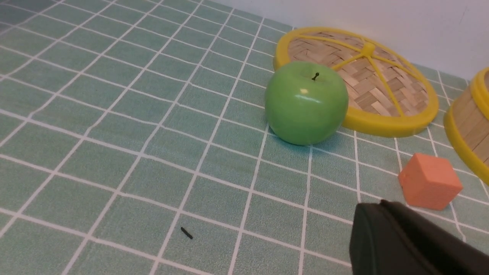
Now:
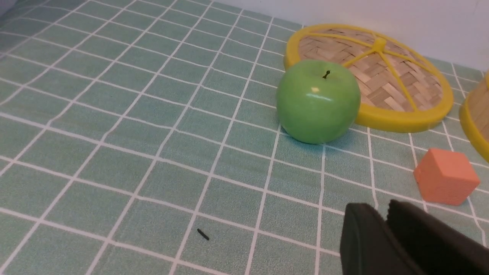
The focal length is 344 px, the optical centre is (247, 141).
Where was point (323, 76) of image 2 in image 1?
[312, 78]
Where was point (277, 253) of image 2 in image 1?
[261, 253]
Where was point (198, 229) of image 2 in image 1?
[181, 227]
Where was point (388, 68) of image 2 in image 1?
[376, 73]
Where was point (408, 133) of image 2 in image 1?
[394, 138]
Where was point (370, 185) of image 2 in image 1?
[355, 188]
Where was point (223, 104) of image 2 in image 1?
[211, 102]
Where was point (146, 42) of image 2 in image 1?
[134, 37]
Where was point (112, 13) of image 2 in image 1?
[101, 7]
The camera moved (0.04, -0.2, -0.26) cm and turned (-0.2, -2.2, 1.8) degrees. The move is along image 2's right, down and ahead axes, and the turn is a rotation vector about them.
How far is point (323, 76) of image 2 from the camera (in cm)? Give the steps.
Same point in image 1: (312, 78)
Lens distortion: small
Without the rotation = (312, 78) rotated by (0.2, 2.2, -1.8) degrees = (324, 74)
Disparity in y = 74 - 76 = -2 px, too small to triangulate
Depth by eye ≈ 30.6 cm
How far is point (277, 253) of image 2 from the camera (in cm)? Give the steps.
Same point in image 1: (261, 253)
Lens distortion: small
Without the rotation = (261, 253) rotated by (0.2, 2.2, -1.8) degrees = (278, 251)
Disparity in y = 251 - 253 = -2 px, too small to triangulate
Depth by eye ≈ 24.8 cm
